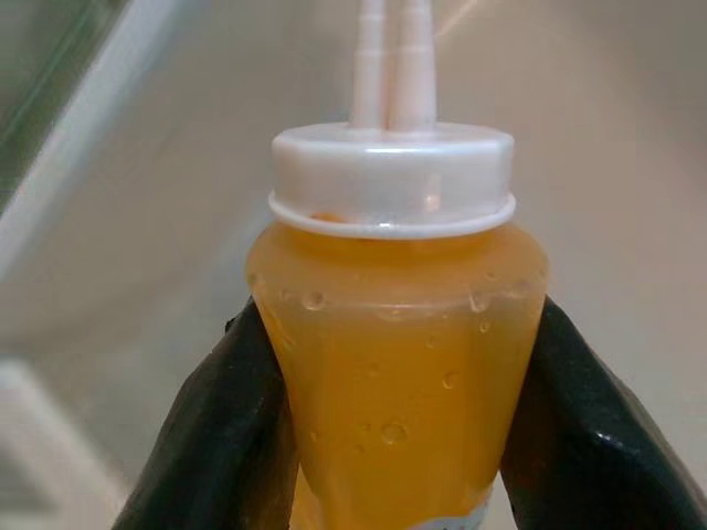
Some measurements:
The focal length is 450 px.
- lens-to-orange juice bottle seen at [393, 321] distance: 5.7cm.
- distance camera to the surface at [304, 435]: 6.7cm.
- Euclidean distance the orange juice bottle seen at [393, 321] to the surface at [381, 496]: 3.0cm.
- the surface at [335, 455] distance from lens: 6.6cm.
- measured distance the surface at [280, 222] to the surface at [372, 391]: 2.8cm.
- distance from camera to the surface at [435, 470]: 6.6cm.
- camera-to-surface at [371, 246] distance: 6.1cm.
